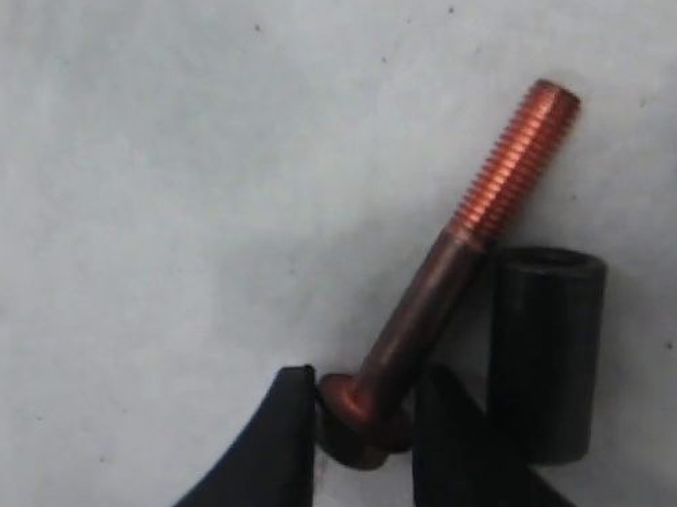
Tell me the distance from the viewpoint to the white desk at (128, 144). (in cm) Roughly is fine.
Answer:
13 centimeters.
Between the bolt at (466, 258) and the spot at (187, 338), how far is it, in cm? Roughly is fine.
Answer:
6 centimeters.
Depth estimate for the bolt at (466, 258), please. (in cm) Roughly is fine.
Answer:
11 centimeters.
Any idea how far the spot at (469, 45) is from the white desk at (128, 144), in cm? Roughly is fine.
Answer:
7 centimeters.
